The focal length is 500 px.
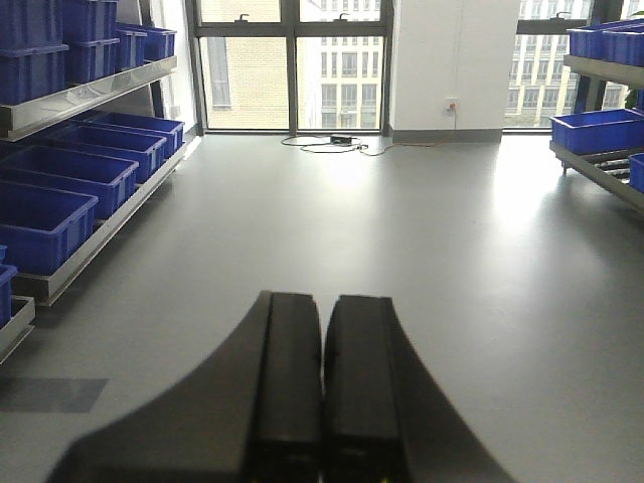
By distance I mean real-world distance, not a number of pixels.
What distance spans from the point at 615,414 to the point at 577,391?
0.338ft

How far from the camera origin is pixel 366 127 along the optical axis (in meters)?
4.31

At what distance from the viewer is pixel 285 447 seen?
81mm

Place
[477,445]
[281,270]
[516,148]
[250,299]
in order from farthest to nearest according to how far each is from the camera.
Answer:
[516,148] → [281,270] → [250,299] → [477,445]

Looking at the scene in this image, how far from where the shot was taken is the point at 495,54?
3.82 m

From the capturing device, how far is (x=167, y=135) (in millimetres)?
2741

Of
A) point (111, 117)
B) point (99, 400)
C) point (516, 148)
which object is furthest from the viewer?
point (516, 148)

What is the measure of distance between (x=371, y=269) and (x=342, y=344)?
1954 mm

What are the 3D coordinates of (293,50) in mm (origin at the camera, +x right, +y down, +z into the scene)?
(-188, -1384, 4079)

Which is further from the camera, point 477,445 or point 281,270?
point 281,270

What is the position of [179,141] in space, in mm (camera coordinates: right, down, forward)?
(-824, -466, 2981)

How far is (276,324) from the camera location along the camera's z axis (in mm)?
111

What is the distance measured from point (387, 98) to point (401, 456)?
4256 mm

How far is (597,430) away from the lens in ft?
4.10

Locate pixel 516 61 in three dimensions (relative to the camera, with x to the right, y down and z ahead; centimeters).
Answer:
(164.1, -128.4, 408.5)

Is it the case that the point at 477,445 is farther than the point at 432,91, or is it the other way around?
the point at 432,91

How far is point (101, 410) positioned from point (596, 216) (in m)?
2.43

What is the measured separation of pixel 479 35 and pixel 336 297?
2.82 meters

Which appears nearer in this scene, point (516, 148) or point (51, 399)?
point (51, 399)

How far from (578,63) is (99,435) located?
335.6 centimetres

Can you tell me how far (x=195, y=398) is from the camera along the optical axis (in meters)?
0.08

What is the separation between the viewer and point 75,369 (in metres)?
1.46

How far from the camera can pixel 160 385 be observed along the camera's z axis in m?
1.40
